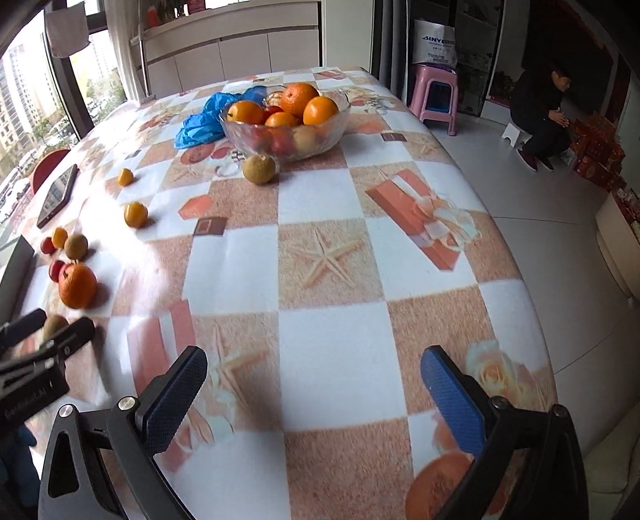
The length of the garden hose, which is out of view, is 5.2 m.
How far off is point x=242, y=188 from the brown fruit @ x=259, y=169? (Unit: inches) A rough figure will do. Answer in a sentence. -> A straight line from the brown fruit @ x=259, y=169 to point x=242, y=188 would be 1 inch long.
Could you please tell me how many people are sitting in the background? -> One person
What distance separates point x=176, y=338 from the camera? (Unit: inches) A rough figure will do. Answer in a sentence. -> From where the picture was taken, point x=176, y=338 is about 5 inches away.
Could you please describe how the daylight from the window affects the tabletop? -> Bright glare on the left side
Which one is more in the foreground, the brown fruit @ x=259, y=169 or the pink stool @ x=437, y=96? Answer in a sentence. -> Between the brown fruit @ x=259, y=169 and the pink stool @ x=437, y=96, the one closer to the camera is the brown fruit.
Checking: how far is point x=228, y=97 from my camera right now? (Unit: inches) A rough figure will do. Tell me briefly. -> Along the camera's viewing axis, point x=228, y=97 is 10 inches out.
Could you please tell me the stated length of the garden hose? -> 5.2 m
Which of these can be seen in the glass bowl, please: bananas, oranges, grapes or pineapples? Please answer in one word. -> Oranges
